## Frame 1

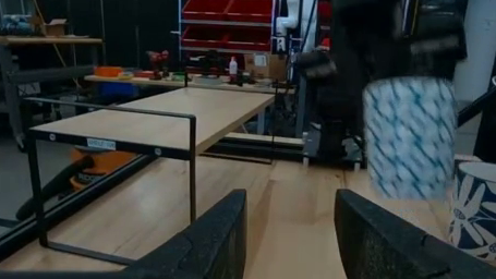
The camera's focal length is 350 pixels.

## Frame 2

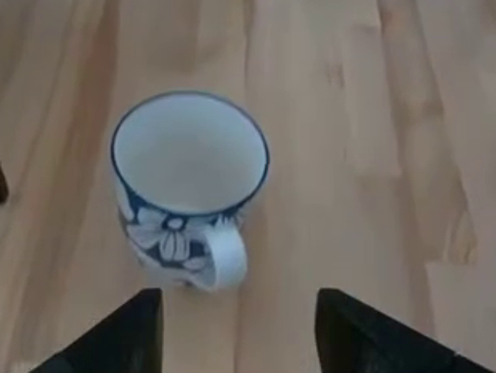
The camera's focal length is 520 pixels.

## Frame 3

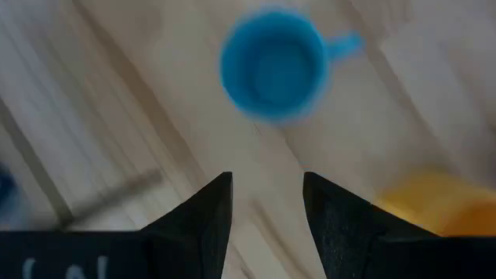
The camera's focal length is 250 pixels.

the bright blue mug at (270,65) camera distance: 29 cm
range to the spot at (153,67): 33 cm
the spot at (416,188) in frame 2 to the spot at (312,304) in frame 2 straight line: 14 cm
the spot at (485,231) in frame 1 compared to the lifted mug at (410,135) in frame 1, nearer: the lifted mug at (410,135) in frame 1
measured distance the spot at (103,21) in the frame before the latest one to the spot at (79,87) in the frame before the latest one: 9 cm
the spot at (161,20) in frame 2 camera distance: 51 cm
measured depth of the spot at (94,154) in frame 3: 37 cm
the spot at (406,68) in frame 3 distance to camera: 27 cm
